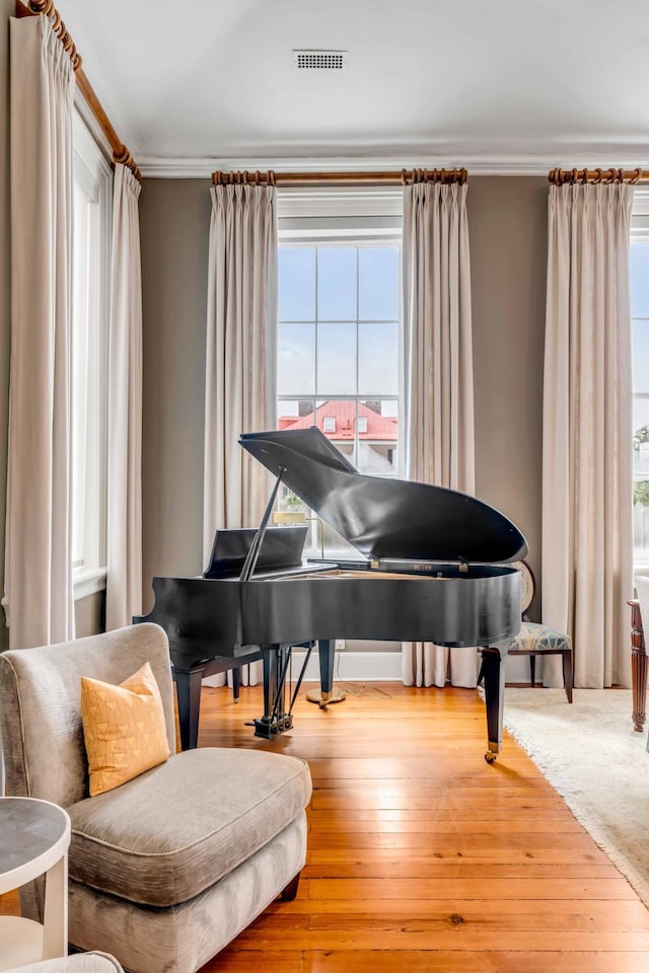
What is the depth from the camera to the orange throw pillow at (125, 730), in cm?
185.3
